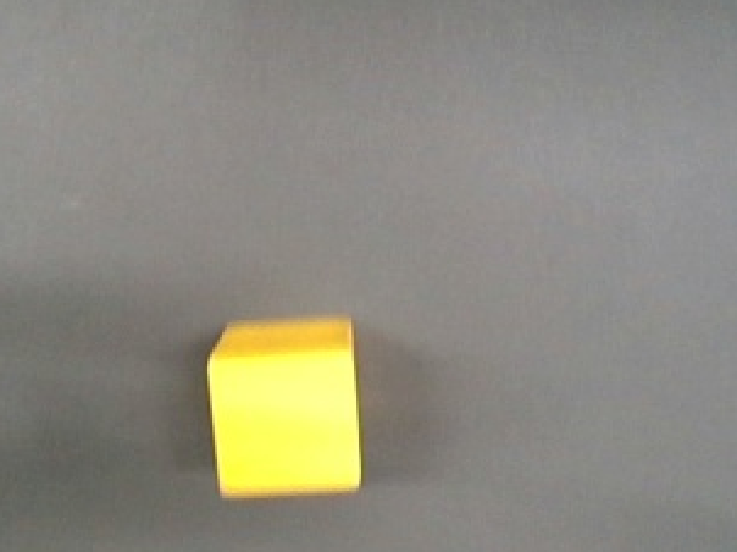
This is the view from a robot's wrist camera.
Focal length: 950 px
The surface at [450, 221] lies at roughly 0.37 m from the camera.
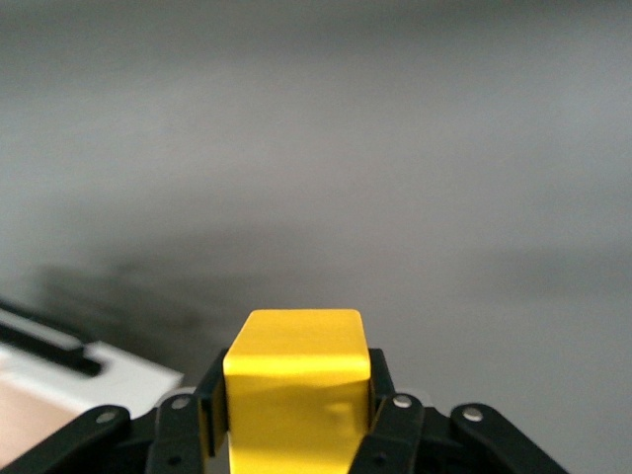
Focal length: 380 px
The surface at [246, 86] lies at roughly 0.42 m from the camera.
